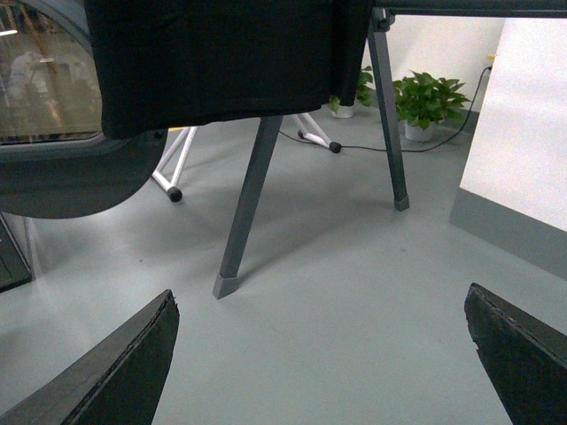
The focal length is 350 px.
What distance separates the point at column 513, row 380 from the camera in centimeters? Answer in JSON.
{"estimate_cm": 8.2}

What distance separates the point at column 484, row 296 from the camera in centimeters? Answer in JSON.
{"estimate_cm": 9.3}

What distance separates the point at column 522, row 367 from the camera in centimeters? Answer in JSON.
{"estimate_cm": 7.9}

What distance separates the point at column 410, row 207 from the camera in centimeters? Answer in JSON.
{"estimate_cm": 126.1}

What distance separates the point at column 530, row 357 from the camera in centimeters? Answer in JSON.
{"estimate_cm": 7.6}

What distance separates the point at column 177, row 321 from the camera in centimeters? Answer in JSON.
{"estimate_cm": 10.1}

